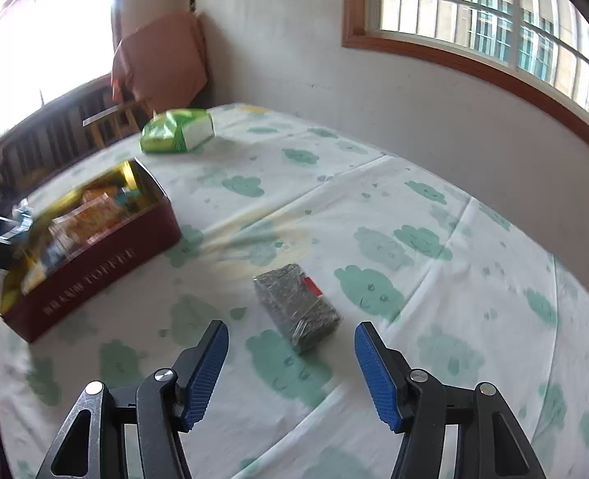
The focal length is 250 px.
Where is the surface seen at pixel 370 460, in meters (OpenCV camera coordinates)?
(0.048, 0.135, 0.106)

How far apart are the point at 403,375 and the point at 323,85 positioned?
140.9 cm

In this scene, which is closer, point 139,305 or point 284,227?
point 139,305

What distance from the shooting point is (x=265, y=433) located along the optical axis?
0.400 ft

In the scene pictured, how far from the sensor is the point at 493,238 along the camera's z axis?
0.859ft

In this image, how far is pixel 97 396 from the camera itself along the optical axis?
1.93 inches

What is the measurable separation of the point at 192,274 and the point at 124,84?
8.006 ft

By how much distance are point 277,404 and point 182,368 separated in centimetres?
9.3

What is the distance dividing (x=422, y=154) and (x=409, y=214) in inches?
33.59

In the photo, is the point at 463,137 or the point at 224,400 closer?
the point at 224,400

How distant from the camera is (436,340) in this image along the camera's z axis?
0.552 feet

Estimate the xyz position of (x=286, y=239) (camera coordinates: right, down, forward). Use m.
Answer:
(-0.008, 0.000, 0.250)

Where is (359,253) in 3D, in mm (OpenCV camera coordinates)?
(62, 13, 237)

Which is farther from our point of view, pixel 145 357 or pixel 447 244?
pixel 447 244

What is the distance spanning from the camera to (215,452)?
110 mm

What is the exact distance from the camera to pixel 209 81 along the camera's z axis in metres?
1.969

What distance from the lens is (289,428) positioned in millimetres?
125

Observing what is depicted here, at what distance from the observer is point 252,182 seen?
0.333 meters

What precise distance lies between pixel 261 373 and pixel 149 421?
0.382ft

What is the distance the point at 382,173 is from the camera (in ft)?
1.185

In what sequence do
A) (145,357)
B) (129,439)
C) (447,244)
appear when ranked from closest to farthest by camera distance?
(129,439) → (145,357) → (447,244)

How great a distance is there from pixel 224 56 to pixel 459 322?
7.482 feet

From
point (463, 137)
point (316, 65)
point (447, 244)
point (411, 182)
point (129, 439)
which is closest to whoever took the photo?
point (129, 439)
